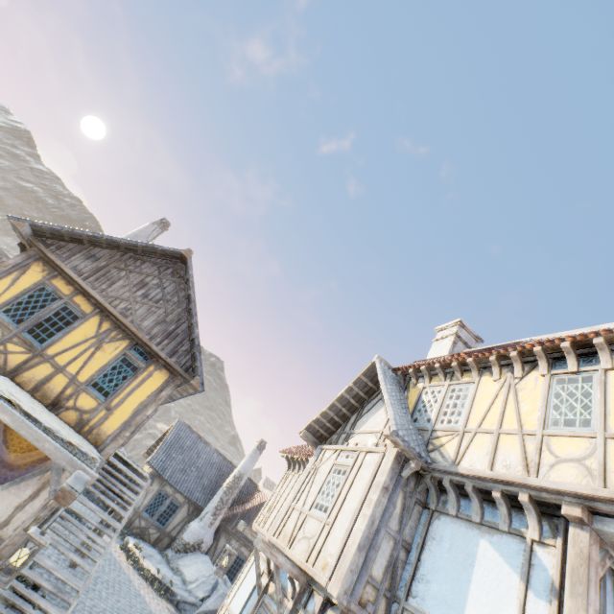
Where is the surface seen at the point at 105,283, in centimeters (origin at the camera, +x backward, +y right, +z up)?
(-955, -629, 73)

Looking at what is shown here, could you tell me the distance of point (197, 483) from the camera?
19234 millimetres

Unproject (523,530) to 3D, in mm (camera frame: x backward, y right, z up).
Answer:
(-5289, 3727, -3843)

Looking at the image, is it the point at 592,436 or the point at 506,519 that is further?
the point at 506,519

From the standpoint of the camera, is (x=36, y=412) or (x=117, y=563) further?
(x=117, y=563)

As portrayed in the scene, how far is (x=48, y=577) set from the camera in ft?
28.5

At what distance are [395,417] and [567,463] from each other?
3.19m

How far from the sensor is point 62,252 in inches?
364

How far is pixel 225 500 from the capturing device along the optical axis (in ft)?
60.5

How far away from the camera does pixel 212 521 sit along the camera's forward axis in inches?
698

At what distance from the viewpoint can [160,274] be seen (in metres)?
10.4

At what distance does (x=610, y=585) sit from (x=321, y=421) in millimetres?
7290

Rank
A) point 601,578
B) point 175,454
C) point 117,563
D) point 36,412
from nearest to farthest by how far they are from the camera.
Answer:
point 601,578 → point 36,412 → point 117,563 → point 175,454

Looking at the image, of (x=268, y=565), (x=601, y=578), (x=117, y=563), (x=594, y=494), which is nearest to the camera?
(x=594, y=494)

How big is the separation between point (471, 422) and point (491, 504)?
5.17ft

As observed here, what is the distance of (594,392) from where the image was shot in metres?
5.53

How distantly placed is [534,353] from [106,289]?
1166cm

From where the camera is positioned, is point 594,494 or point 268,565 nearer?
point 594,494

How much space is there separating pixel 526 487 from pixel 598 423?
1591 millimetres

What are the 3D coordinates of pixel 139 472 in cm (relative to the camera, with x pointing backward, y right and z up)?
(-1146, -625, -618)

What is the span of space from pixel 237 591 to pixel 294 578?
6348 millimetres

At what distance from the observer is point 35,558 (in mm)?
7434

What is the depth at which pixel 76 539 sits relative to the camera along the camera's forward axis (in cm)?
1193
